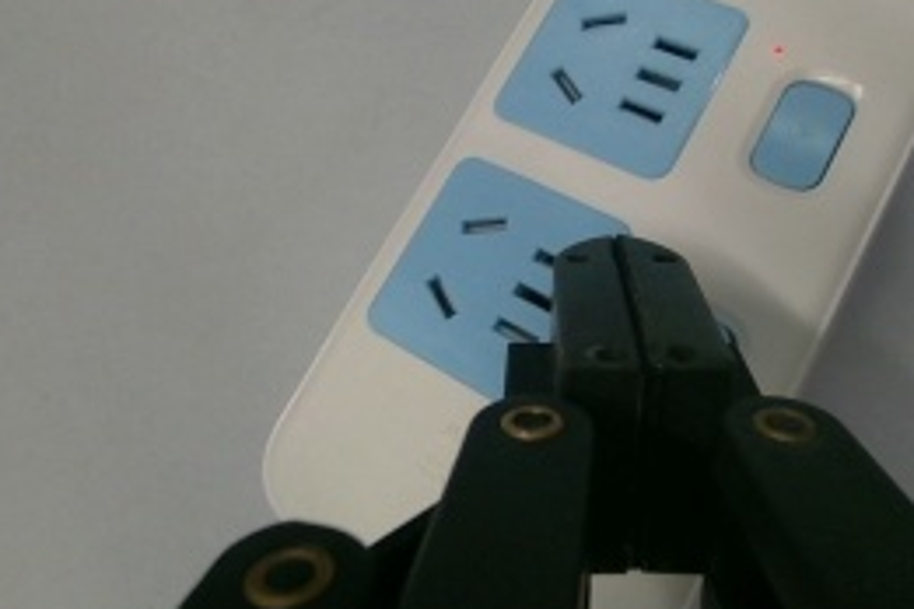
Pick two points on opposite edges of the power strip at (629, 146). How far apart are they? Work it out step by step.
Real size ≈ 6.9 cm
Edges: (494, 63), (847, 279)
Size in pixels = √((847 - 494)² + (279 - 63)²) = 414 px
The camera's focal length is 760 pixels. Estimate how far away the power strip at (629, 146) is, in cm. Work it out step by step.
Distance = focal length · real size / size in pixels = 760 · 6.9 / 414 = 12.7 cm
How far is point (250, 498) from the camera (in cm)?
15.4
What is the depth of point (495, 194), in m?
0.127
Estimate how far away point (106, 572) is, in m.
0.158
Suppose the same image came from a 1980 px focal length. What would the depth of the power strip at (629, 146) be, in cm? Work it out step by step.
Distance = focal length · real size / size in pixels = 1980 · 6.9 / 414 = 33.0 cm
